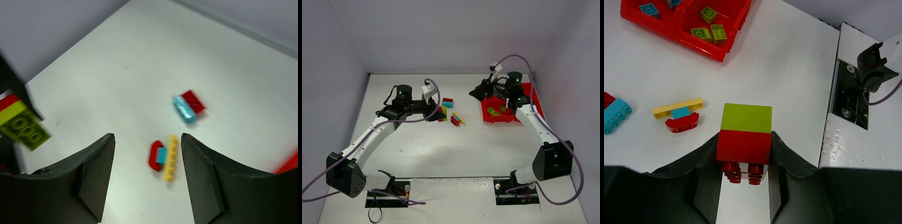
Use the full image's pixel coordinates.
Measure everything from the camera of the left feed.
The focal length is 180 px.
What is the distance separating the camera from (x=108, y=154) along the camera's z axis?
125mm

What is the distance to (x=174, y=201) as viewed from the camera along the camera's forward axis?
1.182 feet

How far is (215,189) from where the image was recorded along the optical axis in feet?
0.23

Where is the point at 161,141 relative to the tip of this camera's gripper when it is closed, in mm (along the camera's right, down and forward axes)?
(32, 49, 276)

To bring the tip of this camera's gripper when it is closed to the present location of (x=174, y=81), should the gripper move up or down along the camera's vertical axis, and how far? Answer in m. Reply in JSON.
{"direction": "up", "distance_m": 0.100}

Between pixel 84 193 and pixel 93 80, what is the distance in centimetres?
54.5

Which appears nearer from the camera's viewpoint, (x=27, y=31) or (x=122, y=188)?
(x=122, y=188)

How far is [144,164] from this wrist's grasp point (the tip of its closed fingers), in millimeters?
281

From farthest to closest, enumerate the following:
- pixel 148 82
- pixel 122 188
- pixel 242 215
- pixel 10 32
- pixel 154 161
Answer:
1. pixel 10 32
2. pixel 148 82
3. pixel 122 188
4. pixel 154 161
5. pixel 242 215

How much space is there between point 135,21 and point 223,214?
70.1 cm

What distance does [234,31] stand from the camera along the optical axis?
19.82 inches

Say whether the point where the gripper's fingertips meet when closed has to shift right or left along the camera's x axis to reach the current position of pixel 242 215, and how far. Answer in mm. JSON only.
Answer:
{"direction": "right", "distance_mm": 30}

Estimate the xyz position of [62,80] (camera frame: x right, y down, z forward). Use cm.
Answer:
(-29.7, -10.6, 64.0)

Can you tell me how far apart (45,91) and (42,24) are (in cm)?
24.9

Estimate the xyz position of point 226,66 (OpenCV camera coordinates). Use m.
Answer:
(0.200, -0.112, 0.461)

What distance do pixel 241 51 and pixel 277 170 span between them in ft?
0.98

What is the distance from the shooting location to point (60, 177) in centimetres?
6.1

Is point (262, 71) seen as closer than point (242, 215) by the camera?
No

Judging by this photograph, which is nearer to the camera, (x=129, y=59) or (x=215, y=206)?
(x=215, y=206)

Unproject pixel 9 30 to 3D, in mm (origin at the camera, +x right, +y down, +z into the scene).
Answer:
(-469, -276, 617)

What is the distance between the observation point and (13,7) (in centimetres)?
58.8

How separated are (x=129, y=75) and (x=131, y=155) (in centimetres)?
24.2

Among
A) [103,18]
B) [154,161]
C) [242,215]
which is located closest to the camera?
[242,215]

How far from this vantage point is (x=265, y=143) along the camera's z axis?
35.6 centimetres

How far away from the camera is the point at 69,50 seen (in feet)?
2.34

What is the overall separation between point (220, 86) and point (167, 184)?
0.848 feet

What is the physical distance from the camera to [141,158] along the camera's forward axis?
42.1 cm
